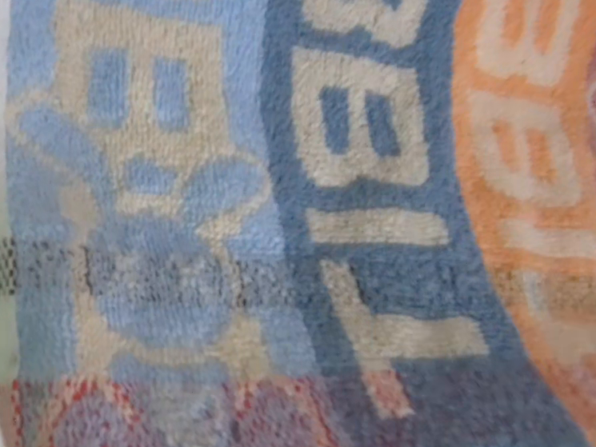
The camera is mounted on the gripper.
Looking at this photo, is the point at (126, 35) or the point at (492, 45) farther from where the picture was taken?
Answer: the point at (492, 45)
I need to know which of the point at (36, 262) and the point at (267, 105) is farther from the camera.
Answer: the point at (267, 105)
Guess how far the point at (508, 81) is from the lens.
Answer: 18.9 cm
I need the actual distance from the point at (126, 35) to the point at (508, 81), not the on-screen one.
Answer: 11.6 cm
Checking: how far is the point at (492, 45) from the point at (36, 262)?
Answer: 14.1 cm
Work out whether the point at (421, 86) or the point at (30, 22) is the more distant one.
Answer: the point at (421, 86)
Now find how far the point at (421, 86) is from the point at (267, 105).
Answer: 4.9 cm
